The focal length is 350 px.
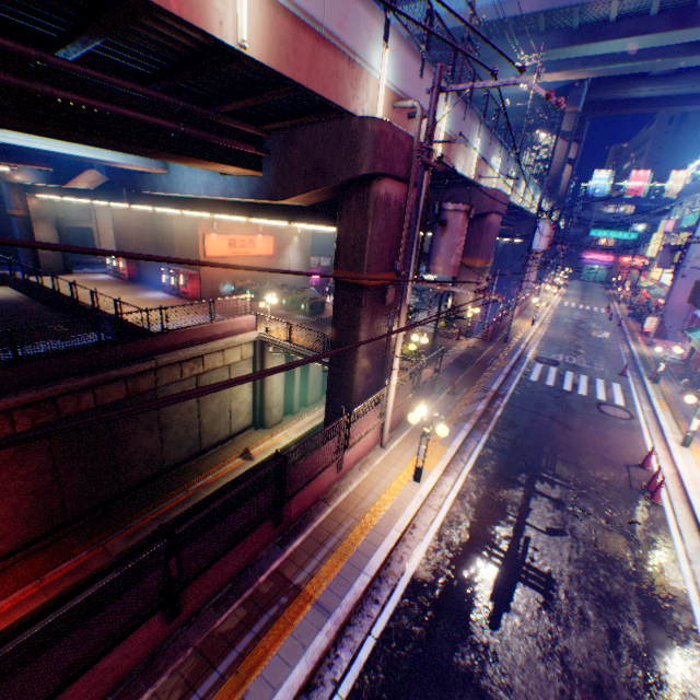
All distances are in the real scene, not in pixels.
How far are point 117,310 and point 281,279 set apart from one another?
56.9ft

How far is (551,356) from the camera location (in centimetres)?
2241

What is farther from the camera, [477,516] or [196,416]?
[196,416]

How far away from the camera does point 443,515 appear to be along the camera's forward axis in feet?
29.4

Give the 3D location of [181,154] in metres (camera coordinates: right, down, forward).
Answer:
(-4.49, -5.19, 9.30)

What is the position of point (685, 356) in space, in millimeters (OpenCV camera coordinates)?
(22119, 397, 23094)

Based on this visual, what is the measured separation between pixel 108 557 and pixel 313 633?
11560 mm

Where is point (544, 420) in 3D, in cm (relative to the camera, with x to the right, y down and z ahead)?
(790, 287, 1423)

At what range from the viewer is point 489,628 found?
6.50 meters

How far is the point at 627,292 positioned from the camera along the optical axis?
189 feet

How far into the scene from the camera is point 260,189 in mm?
11820

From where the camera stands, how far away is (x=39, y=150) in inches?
440

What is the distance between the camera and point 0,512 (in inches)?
479

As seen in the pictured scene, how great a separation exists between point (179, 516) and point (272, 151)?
50.0ft

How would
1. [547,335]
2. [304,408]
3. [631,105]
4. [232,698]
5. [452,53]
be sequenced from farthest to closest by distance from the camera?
[631,105], [547,335], [304,408], [452,53], [232,698]

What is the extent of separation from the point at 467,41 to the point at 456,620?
2078 centimetres

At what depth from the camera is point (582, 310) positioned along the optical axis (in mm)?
39344

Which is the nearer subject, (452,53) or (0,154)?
(452,53)

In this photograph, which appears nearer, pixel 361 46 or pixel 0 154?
pixel 361 46

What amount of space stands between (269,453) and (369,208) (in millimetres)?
14724

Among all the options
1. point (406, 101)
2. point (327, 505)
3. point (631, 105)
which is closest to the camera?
point (327, 505)

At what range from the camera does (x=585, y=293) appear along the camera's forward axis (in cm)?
5303

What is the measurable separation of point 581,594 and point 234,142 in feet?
46.0
